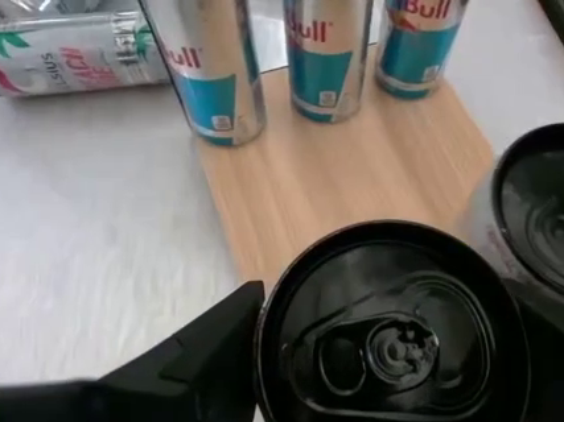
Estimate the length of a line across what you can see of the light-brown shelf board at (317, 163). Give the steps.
Actual size ≈ 19.4 cm
Opposite edges: (212, 196), (468, 117)
Size in the image = sqrt((468 - 212)^2 + (196 - 117)^2) = 268 px
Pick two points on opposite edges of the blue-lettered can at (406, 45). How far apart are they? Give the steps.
Actual size ≈ 4.6 cm
Opposite edges: (380, 42), (448, 51)
Size in the image = sqrt((448 - 380)^2 + (51 - 42)^2) = 69 px
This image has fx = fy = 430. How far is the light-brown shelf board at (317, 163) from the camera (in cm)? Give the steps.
Depth = focal length * actual size / size in the image = 430 * 19.4 / 268 = 31.1 cm
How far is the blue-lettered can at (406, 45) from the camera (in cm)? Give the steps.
Depth = focal length * actual size / size in the image = 430 * 4.6 / 69 = 28.7 cm
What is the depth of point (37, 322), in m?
0.288
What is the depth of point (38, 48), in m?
0.320
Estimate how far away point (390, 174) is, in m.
0.297
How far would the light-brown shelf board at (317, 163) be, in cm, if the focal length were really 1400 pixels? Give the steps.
Depth = focal length * actual size / size in the image = 1400 * 19.4 / 268 = 101.3 cm
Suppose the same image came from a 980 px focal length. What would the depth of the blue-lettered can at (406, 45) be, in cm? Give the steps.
Depth = focal length * actual size / size in the image = 980 * 4.6 / 69 = 65.3 cm
